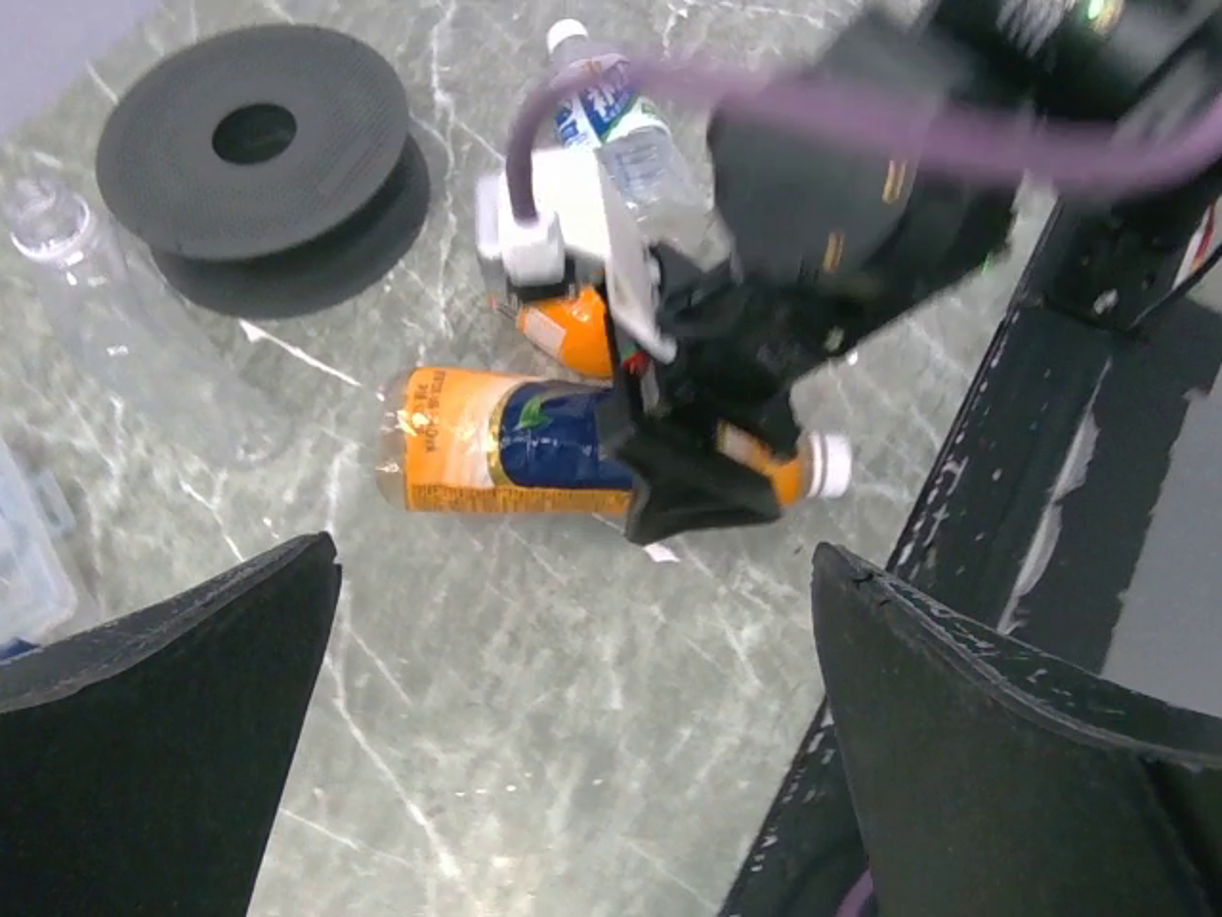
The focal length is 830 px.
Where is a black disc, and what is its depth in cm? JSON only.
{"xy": [254, 132], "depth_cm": 54.3}
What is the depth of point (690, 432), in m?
0.313
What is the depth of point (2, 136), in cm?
61.8
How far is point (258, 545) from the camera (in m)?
0.478
